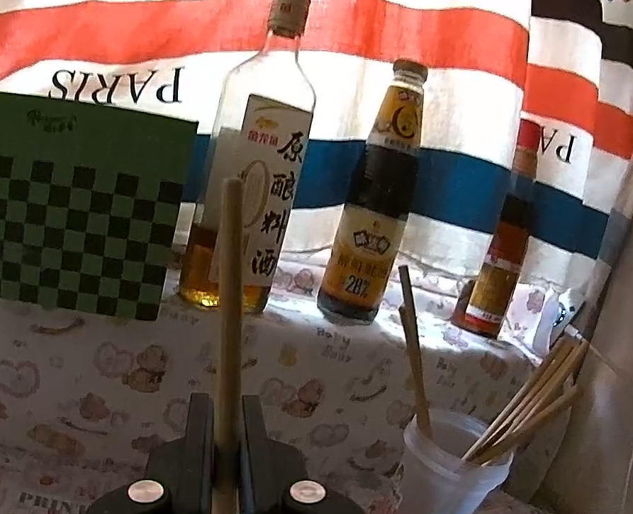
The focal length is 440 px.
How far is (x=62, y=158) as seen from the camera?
0.723ft

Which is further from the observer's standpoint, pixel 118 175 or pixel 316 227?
pixel 316 227

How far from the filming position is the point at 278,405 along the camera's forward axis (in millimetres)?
345

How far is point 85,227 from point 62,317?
0.071m

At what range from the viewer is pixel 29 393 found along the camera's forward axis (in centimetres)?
25.6

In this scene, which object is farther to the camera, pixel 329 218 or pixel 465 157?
pixel 329 218

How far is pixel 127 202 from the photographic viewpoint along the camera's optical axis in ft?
0.798

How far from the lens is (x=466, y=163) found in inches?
14.58

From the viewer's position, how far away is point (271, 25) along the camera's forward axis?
30.6 centimetres

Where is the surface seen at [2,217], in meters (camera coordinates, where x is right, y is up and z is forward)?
(-0.187, 0.028, 0.214)

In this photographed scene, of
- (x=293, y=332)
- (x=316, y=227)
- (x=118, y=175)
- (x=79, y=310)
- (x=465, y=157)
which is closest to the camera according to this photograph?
(x=118, y=175)

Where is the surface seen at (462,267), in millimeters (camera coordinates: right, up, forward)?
(135, -8, 387)

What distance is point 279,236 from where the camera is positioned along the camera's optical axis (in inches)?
13.27

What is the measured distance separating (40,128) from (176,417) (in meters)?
0.232

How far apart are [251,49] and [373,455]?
38.7 centimetres

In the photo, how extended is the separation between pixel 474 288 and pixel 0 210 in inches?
18.21

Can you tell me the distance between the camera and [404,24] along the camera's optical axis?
37.6cm
